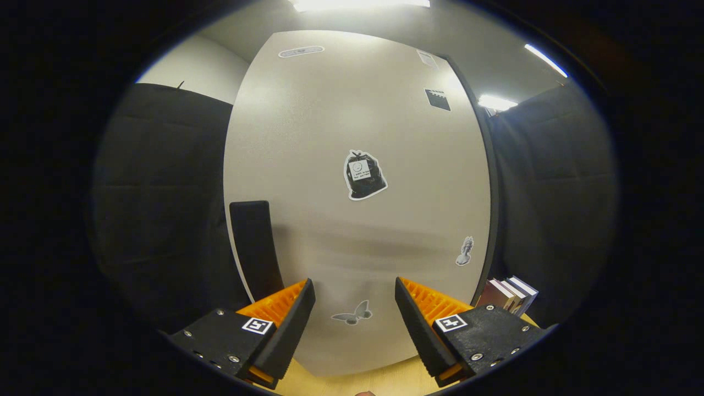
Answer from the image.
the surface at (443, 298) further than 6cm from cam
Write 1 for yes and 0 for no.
1
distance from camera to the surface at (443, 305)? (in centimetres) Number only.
8.8
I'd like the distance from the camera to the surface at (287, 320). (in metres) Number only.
0.078
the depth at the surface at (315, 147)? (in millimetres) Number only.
148
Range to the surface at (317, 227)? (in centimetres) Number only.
15.1
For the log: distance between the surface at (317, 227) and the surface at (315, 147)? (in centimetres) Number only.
8.0
